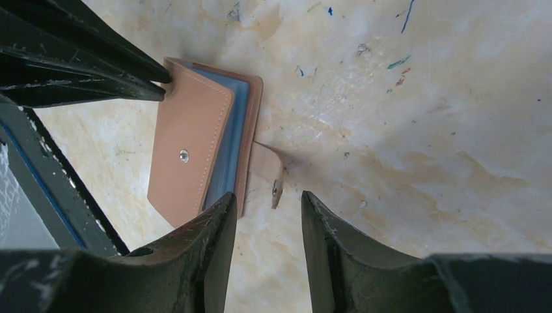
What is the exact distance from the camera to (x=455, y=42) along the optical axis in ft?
0.403

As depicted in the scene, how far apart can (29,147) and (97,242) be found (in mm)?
162

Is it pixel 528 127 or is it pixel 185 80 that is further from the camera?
pixel 185 80

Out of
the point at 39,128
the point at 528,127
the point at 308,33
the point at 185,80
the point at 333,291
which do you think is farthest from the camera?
the point at 39,128

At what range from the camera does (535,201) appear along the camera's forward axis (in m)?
0.122

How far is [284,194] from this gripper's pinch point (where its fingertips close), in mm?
40

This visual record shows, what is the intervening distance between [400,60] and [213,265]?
123 millimetres

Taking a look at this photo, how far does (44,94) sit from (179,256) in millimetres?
156

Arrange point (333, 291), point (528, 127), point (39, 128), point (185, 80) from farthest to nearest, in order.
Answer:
point (39, 128) → point (185, 80) → point (528, 127) → point (333, 291)

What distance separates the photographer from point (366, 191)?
0.159m

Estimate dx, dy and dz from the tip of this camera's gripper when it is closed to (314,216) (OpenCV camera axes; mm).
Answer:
(18, 1, -43)

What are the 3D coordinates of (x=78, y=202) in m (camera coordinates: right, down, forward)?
(-0.239, 0.053, 0.337)

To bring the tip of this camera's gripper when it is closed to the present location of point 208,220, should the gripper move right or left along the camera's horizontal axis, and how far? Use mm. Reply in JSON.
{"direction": "left", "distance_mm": 20}

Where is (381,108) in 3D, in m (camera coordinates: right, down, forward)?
(0.054, -0.026, 0.144)

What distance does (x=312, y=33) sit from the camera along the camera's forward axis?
153mm

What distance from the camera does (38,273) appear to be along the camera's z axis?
31 millimetres

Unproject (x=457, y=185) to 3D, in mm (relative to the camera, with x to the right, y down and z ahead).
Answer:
(88, 13, 136)

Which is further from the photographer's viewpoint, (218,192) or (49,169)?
(49,169)

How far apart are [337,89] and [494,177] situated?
85 mm

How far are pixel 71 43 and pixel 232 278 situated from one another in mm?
194

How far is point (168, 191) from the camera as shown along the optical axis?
0.649 feet

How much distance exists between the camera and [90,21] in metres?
0.142

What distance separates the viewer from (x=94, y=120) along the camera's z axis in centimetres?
27.9

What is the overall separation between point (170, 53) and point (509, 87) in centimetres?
20.4

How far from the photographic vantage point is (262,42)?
0.169 metres

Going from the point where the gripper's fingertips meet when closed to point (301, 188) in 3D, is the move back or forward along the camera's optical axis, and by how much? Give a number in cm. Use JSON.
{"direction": "forward", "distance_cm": 3.1}

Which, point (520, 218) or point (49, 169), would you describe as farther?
point (49, 169)
